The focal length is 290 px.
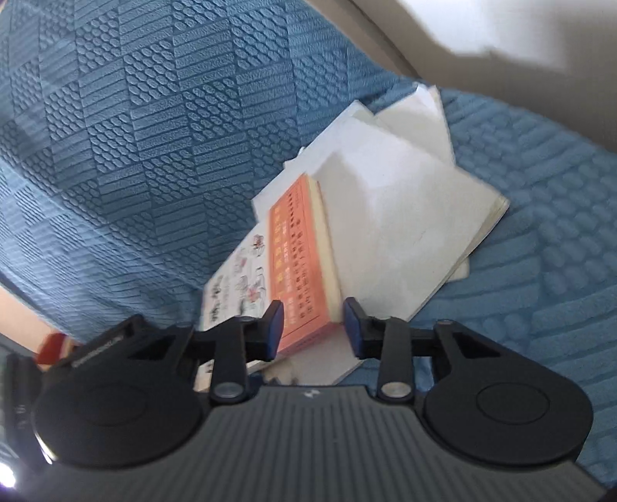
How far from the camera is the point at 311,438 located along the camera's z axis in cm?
4.4

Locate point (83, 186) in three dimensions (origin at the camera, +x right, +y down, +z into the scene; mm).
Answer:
(-258, -62, 237)

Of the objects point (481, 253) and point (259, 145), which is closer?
point (481, 253)

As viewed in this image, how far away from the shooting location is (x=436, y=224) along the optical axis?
0.144m

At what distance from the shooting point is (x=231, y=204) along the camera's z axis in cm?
31.4

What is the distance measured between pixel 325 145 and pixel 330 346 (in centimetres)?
18.7

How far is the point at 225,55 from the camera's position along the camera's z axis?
21.6 centimetres

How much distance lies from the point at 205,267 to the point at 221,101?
0.195 meters

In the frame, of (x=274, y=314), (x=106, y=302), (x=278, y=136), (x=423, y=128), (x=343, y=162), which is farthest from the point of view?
(x=106, y=302)

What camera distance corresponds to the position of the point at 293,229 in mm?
215

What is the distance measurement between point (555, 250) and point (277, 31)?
27.1cm

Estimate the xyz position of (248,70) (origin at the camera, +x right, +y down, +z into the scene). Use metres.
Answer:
(-0.063, -0.163, 0.231)

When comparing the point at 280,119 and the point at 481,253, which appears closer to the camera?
the point at 481,253

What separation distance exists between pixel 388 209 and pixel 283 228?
0.285ft

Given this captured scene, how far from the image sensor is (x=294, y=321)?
167mm

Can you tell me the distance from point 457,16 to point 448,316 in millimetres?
260

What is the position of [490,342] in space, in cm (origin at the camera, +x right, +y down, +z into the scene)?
(5.3, 3.1, 7.1)

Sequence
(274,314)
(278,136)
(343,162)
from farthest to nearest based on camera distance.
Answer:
(278,136) → (343,162) → (274,314)

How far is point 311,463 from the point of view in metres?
0.038

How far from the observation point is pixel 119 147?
0.232 metres

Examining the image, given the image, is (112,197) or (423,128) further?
(112,197)

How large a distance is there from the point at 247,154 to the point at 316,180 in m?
0.092

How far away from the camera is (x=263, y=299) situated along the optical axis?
20.5 centimetres
